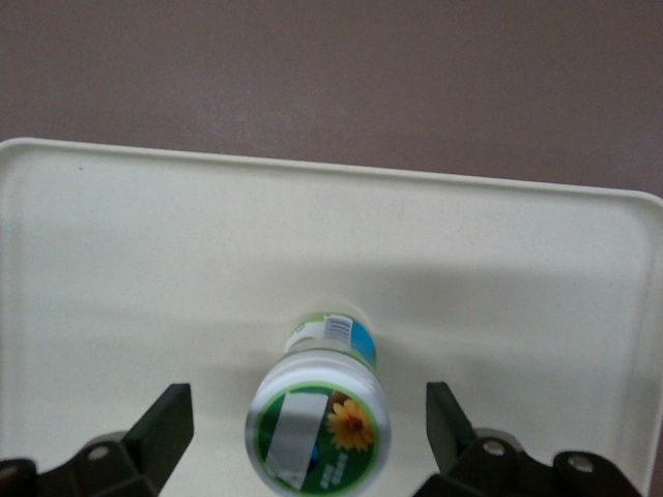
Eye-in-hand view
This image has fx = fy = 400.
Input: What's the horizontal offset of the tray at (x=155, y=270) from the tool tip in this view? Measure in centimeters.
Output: left: 9.5
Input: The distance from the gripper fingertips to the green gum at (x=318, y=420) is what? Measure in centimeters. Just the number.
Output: 2.3
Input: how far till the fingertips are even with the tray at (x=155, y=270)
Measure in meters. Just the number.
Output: 0.080
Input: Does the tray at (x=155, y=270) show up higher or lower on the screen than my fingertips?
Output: higher
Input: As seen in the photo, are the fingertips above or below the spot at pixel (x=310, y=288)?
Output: below
